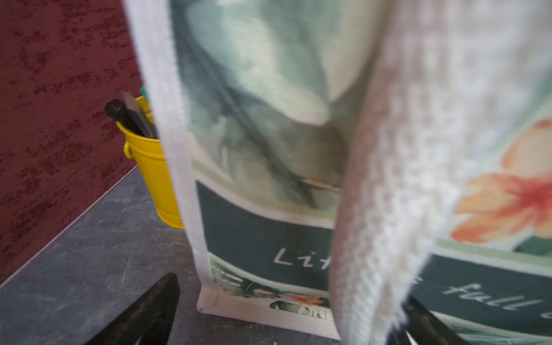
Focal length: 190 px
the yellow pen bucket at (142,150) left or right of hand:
left
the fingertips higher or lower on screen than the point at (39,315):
higher
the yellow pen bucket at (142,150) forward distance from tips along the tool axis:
8.8 cm
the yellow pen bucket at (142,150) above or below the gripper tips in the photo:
above
